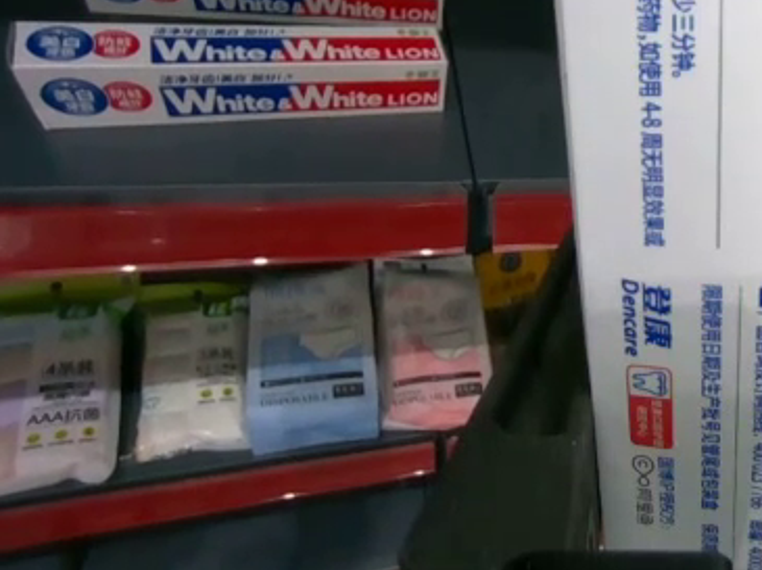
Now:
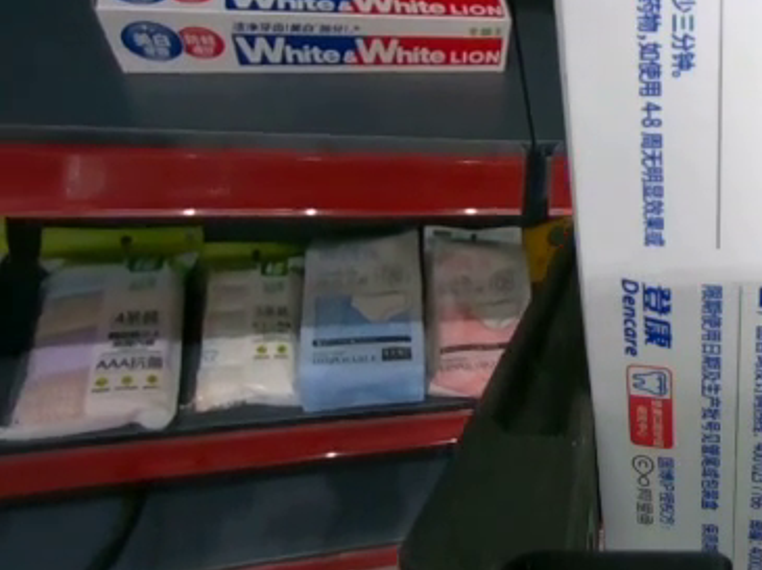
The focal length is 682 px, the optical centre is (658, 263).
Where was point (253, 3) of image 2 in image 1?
[181, 55]
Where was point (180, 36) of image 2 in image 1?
[105, 91]
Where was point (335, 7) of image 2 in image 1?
[266, 56]
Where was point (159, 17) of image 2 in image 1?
[82, 74]
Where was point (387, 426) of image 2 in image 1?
[341, 465]
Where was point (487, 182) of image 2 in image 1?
[431, 221]
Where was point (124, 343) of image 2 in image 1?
[56, 396]
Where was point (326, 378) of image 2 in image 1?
[276, 420]
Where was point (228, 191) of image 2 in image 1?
[161, 245]
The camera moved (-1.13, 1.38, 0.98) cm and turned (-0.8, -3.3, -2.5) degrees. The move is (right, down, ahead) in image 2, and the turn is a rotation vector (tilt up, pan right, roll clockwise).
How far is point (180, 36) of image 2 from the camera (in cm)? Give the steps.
Same point in image 1: (105, 91)
Lens distortion: small
Without the rotation = (105, 91) rotated by (0.8, 3.3, 2.5) degrees = (173, 66)
Shift in y = 66 - 36 = 30 px
Pixels from centre = 66 - 263 = -197 px
Depth = (focal length * move down - pixels from centre * move ahead) / shift = (682 * 1.38 - (-197) * 0.98) / 30 = (941.16 - (-193.06)) / 30 = 1134.22 / 30 = 37.8 cm
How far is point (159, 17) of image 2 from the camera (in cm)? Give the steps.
Same point in image 1: (82, 74)
Lens distortion: small
Without the rotation = (82, 74) rotated by (0.8, 3.3, 2.5) degrees = (153, 49)
Shift in y = 49 - 17 = 32 px
Pixels from centre = 49 - 263 = -214 px
Depth = (focal length * move down - pixels from centre * move ahead) / shift = (682 * 1.38 - (-214) * 0.98) / 32 = (941.16 - (-209.72)) / 32 = 1150.88 / 32 = 36.0 cm
